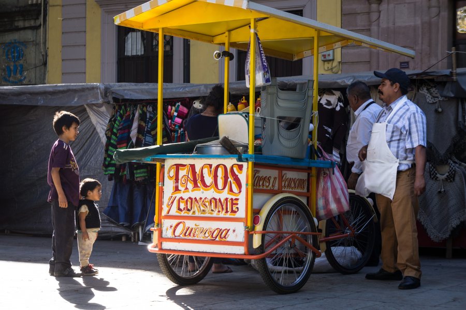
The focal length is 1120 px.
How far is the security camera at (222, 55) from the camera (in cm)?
1078.6
